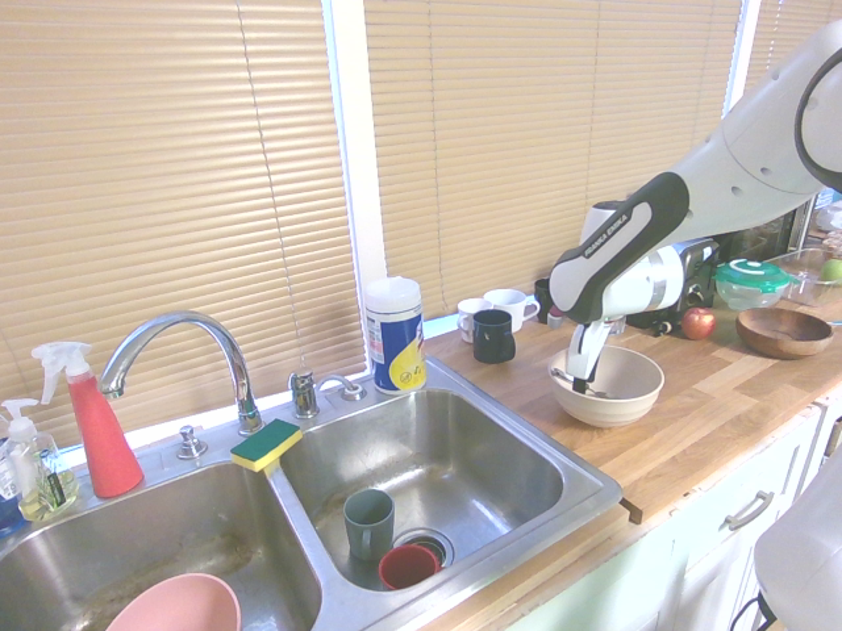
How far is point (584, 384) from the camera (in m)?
0.857
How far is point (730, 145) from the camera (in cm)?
47.3
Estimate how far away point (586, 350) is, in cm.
77.9
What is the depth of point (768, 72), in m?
0.445
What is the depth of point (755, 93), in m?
0.450
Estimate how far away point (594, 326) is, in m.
0.797
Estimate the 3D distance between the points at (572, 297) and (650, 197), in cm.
16.8
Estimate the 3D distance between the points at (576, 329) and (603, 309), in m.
0.126
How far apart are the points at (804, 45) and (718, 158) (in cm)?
10.4
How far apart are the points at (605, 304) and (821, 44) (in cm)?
33.6
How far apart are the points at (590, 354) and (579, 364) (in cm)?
2.5
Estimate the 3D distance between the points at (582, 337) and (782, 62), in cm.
41.7
